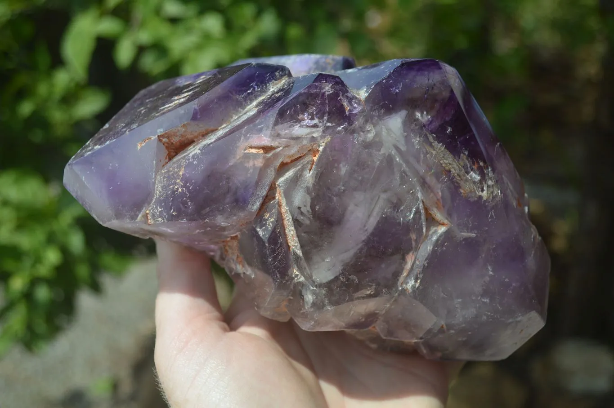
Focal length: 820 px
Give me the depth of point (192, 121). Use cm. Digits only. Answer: 27.4
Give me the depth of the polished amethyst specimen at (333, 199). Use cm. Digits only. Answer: 27.2
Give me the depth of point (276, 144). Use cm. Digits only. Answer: 27.1
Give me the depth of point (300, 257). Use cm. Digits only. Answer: 27.5
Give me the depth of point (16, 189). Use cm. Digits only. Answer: 34.2
